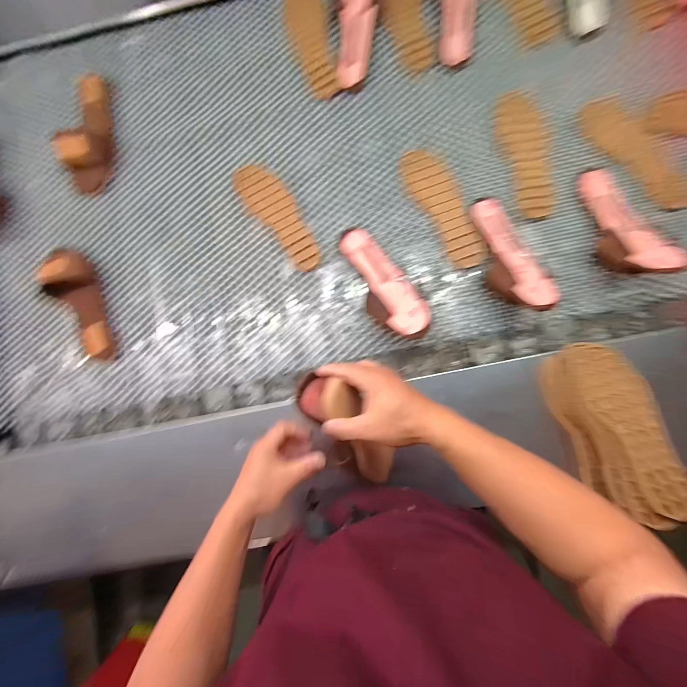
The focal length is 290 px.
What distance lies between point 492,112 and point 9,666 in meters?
1.864

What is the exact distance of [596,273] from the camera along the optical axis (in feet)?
1.781

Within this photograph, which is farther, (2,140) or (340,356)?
(2,140)

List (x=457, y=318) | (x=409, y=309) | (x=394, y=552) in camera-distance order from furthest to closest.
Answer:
1. (x=457, y=318)
2. (x=409, y=309)
3. (x=394, y=552)

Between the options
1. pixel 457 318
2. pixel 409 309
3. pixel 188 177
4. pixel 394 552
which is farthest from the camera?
pixel 188 177

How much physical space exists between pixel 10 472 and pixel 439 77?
1180 mm

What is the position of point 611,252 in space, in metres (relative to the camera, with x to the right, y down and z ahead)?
(0.471, -0.159, 0.520)

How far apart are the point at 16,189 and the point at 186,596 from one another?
892mm

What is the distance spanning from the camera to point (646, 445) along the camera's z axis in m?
0.445

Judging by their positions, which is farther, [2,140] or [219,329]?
[2,140]

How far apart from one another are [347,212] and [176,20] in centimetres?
60.7

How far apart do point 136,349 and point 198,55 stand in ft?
2.167

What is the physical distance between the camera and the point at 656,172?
556 millimetres

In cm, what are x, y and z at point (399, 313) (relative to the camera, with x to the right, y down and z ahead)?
(9.4, -5.0, 50.1)

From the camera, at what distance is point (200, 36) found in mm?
652

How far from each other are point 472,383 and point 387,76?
63.1 centimetres

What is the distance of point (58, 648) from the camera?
3.024 ft

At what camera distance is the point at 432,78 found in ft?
1.943

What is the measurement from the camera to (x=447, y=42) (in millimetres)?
584

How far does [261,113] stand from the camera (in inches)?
24.57

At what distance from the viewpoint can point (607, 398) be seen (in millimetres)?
456

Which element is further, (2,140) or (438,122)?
(2,140)

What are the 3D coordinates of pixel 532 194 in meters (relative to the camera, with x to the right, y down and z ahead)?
(0.373, -0.294, 0.585)
